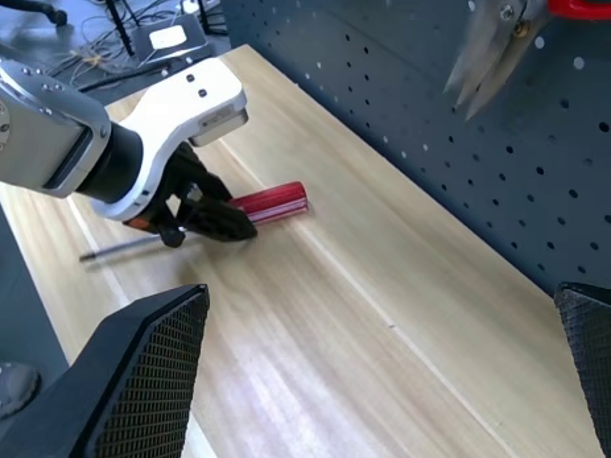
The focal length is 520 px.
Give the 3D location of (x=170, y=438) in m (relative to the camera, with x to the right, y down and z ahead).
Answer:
(-0.021, 0.033, 0.080)

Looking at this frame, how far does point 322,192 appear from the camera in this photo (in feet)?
1.531

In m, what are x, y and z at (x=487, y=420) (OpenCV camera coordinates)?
(0.116, 0.122, 0.322)

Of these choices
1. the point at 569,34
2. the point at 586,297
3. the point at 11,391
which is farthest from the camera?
the point at 11,391

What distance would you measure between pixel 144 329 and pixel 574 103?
27.3cm

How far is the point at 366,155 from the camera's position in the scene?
0.491 m

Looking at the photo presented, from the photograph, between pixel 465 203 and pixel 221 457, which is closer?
pixel 221 457

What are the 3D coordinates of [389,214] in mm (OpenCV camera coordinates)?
(72, -12, 441)

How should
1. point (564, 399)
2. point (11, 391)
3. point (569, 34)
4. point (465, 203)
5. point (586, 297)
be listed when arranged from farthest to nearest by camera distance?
1. point (11, 391)
2. point (465, 203)
3. point (564, 399)
4. point (569, 34)
5. point (586, 297)

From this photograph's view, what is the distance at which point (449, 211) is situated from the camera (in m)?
0.446

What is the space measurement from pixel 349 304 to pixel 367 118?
0.192 m

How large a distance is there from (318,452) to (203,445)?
7.4 cm

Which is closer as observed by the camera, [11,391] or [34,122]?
[34,122]

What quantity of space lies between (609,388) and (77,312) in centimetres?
40.2

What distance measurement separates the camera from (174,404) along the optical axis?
83mm

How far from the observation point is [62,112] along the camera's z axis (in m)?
0.303

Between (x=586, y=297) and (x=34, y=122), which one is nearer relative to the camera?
(x=586, y=297)

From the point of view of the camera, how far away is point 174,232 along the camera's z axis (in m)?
0.394

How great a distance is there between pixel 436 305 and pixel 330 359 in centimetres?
8.8

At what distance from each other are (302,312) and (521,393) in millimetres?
162

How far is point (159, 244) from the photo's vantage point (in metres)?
0.448

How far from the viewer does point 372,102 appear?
0.469m

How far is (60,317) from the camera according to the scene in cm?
41.1
